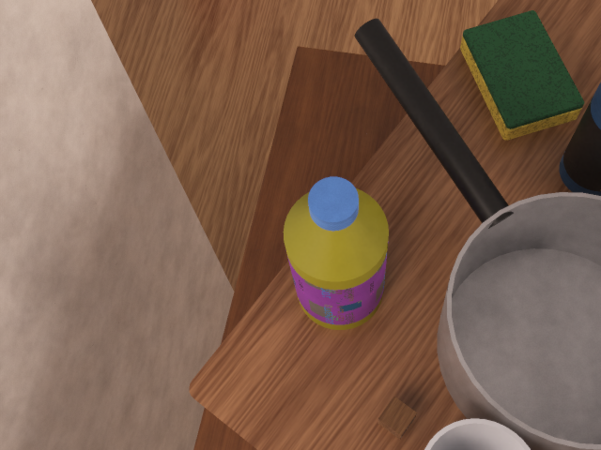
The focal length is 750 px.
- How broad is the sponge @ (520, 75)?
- 7.1 cm
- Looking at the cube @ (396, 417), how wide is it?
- 1.9 cm
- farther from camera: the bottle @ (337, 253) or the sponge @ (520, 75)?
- the sponge
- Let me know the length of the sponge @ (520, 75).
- 10.6 cm
